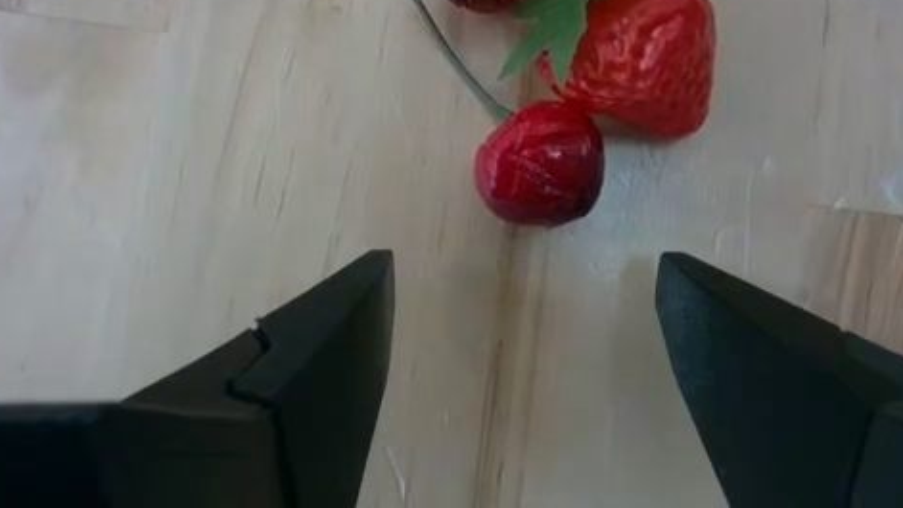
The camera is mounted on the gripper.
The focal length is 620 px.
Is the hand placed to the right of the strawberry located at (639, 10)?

nope

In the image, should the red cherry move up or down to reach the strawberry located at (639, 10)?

up

